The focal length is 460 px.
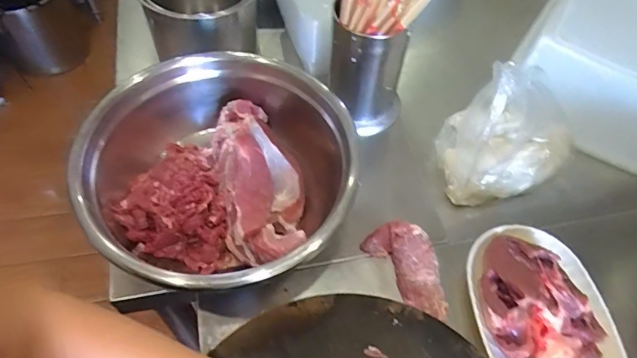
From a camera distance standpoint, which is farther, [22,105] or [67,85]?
[67,85]

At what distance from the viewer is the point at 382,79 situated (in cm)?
58.7

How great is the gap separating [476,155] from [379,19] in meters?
0.21

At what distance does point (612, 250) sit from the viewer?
582 mm

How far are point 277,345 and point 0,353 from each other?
0.770ft

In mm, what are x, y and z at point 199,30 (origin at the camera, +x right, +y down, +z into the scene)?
(-156, -195, 601)

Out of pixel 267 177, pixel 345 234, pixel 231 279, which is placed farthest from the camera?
pixel 345 234

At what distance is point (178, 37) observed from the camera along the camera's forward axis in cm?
61.6

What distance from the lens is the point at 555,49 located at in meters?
0.62

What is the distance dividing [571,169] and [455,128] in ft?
0.59

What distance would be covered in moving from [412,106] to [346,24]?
0.99 meters

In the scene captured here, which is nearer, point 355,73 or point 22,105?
point 355,73

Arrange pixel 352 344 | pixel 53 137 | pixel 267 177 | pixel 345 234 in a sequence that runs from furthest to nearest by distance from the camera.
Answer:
1. pixel 53 137
2. pixel 345 234
3. pixel 267 177
4. pixel 352 344

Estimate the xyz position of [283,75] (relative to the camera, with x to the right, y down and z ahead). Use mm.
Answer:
(-41, -122, 541)

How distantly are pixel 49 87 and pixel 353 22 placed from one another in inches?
51.70

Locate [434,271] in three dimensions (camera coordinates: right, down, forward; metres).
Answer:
(0.131, 0.104, 0.517)

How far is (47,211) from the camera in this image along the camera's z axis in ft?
4.20

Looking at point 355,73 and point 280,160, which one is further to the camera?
point 355,73

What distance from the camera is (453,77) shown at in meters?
1.41

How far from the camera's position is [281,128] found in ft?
2.04

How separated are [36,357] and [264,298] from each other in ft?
0.83

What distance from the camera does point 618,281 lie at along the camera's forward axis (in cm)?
56.5

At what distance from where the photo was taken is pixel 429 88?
1.44 m
